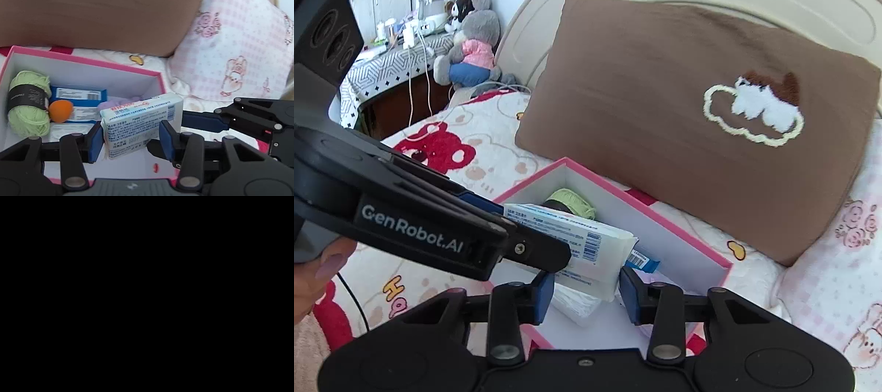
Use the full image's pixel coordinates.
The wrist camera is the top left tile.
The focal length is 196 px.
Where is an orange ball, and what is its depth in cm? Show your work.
Position in the image: (60, 111)
Opposite edges: (60, 99), (60, 123)
Apparent size = 123 - 99 = 24 px
Real size ~ 4.1 cm
Depth = focal length * real size / apparent size = 196 * 4.1 / 24 = 33.5 cm
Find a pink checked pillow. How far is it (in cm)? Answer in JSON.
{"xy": [242, 44], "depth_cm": 51.9}
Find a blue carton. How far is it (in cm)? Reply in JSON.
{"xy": [80, 96], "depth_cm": 37.5}
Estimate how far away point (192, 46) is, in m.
0.506
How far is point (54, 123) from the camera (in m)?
0.320
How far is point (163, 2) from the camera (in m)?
0.417
